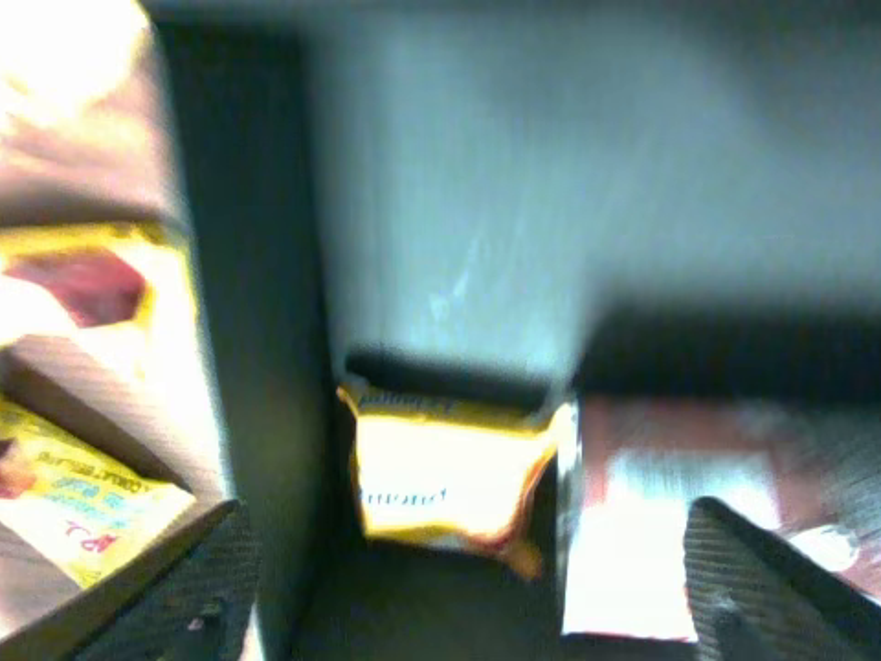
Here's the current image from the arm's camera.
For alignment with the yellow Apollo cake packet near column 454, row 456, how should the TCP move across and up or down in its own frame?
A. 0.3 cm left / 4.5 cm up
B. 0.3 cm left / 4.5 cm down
B.
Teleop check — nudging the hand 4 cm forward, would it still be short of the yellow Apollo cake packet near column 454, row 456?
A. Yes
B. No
A.
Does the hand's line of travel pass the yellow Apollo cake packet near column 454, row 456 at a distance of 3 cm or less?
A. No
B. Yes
A.
